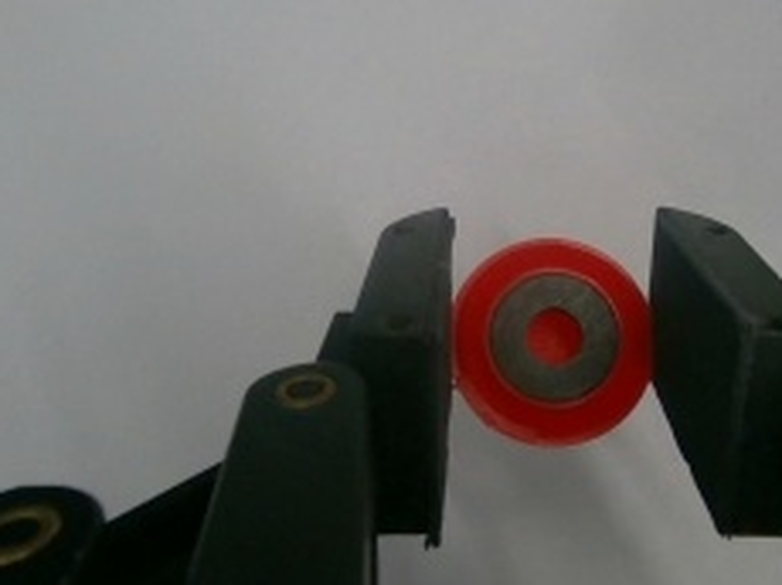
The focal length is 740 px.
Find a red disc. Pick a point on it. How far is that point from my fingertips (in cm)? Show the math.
Where the fingertips would meet: pixel (543, 284), depth ≈ 11.2 cm
Red disc: pixel (538, 266), depth ≈ 8.9 cm
Ahead = object depth - fingertip depth = 8.9 - 11.2 = -2.3 cm
Right of the fingertips ≈ -0.2 cm
Down from the fingertips ≈ -0.3 cm
Straight-line distance = √(ahead² + right² + down²) = √((-2.3)² + (-0.2)² + (-0.3)²) = 2.3 cm
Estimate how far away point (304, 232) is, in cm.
15.9
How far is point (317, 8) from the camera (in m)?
0.179
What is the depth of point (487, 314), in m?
0.089
